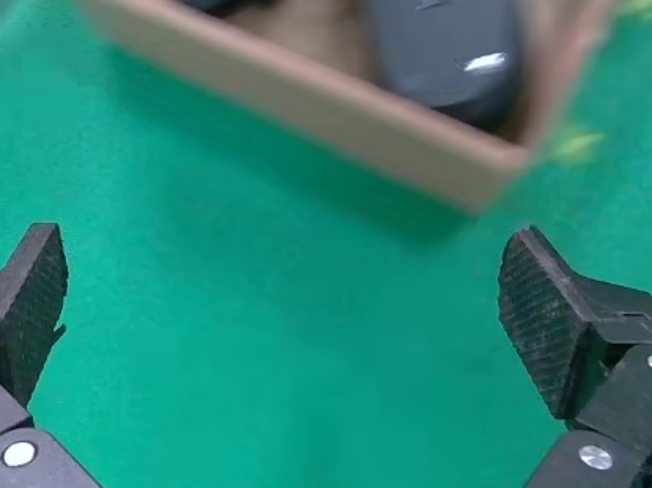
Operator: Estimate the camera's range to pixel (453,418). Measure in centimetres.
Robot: Around 25.2 cm
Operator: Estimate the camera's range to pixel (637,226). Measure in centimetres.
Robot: Around 26.6 cm
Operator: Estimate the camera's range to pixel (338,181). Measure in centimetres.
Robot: Around 27.2 cm
